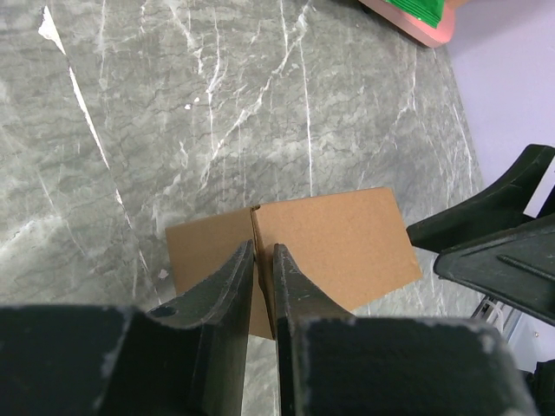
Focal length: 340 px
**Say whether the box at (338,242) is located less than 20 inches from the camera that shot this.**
Yes.

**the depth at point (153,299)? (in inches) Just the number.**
8.5

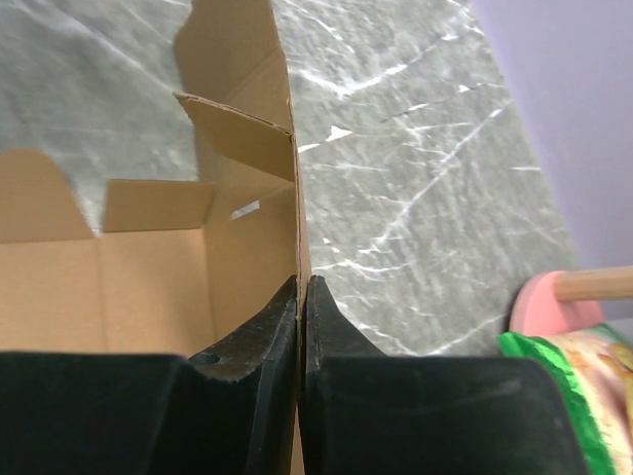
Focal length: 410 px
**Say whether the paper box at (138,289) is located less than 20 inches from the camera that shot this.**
Yes.

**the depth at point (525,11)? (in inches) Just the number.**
18.0

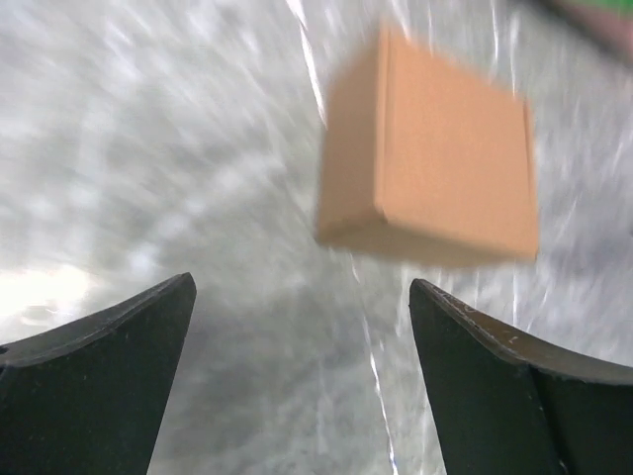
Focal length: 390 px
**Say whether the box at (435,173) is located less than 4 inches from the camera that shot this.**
No.

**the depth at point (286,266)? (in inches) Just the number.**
8.3

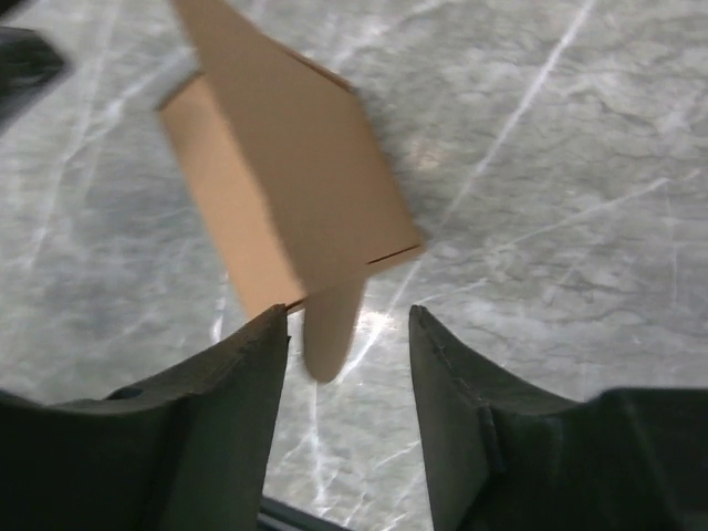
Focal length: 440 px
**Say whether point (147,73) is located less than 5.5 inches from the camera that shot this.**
No.

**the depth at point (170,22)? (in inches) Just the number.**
12.0

